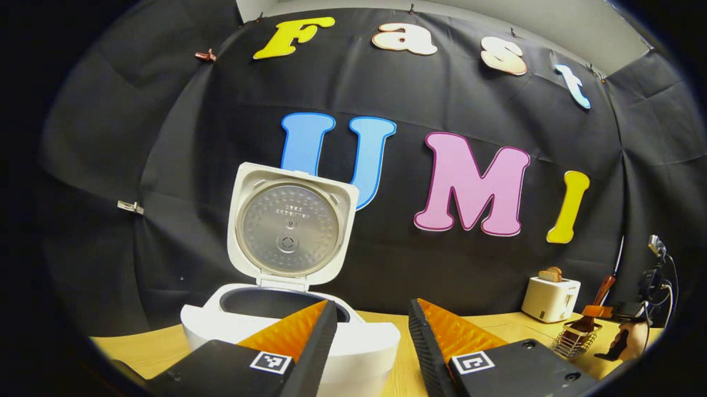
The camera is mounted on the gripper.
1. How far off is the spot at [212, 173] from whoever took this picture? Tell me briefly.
Close to 640 mm.
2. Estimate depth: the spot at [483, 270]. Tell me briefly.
Depth: 591 mm.
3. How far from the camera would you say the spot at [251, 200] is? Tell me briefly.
Close to 383 mm.
